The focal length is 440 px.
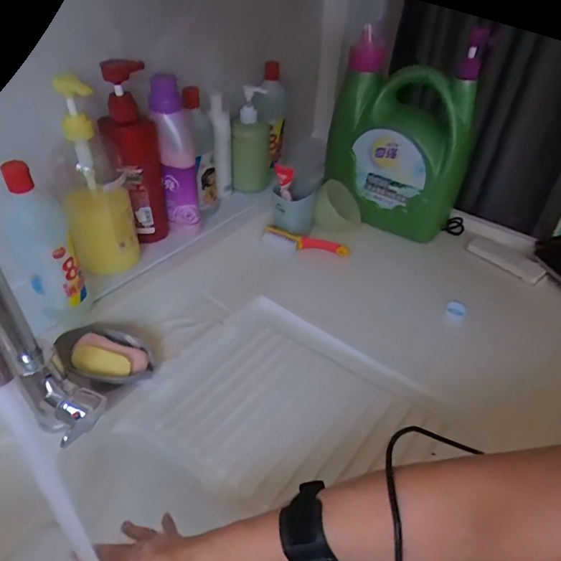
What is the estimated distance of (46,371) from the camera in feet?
1.482

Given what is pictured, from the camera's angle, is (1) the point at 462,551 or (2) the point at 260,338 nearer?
(1) the point at 462,551

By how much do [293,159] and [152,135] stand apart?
50.6cm

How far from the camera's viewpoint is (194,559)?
1.112 ft

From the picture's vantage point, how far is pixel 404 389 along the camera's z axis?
0.569 metres

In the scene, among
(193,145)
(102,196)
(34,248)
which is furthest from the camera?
(193,145)

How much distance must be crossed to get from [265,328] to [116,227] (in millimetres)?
258

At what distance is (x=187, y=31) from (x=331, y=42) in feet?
1.010

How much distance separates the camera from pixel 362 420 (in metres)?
0.530

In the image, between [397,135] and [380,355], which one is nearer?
[397,135]

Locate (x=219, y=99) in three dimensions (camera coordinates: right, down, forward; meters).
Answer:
(-0.097, -0.286, 0.687)

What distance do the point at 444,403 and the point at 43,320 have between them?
1.743 ft

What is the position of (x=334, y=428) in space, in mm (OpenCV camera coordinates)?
(66, 181, 530)

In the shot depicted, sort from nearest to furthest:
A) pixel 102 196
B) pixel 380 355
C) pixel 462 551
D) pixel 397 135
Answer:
pixel 462 551 < pixel 102 196 < pixel 397 135 < pixel 380 355

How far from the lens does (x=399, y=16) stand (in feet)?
2.658

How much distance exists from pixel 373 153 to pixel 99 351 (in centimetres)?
56.2

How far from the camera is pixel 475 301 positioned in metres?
0.761

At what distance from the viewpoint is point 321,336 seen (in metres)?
0.634

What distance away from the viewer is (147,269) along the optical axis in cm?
67.5

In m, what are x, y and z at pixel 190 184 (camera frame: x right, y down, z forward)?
(-0.138, -0.148, 0.668)

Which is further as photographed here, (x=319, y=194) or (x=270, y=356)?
(x=319, y=194)

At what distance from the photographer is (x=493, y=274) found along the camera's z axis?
755mm

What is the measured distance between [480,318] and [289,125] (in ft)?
1.991
